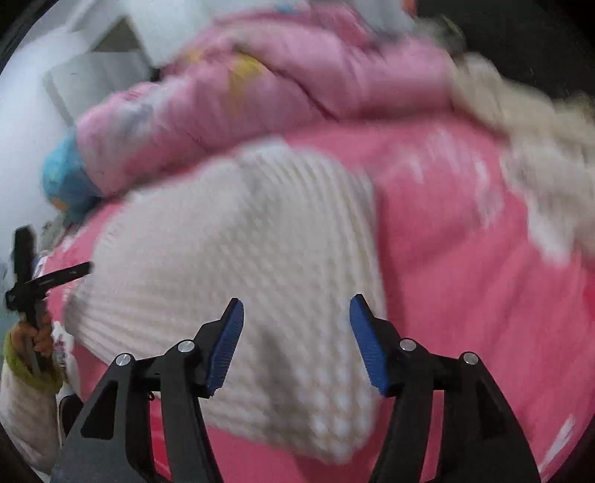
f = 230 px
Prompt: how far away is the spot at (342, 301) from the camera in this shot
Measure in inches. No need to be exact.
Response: 5 in.

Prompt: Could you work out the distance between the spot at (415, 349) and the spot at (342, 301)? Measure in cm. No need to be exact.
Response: 7 cm.

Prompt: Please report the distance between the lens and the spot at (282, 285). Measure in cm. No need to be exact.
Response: 15 cm.

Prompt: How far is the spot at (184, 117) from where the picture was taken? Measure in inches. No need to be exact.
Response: 14 in.

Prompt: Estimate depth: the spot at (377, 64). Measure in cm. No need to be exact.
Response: 27 cm.

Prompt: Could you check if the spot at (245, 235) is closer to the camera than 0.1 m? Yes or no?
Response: No.

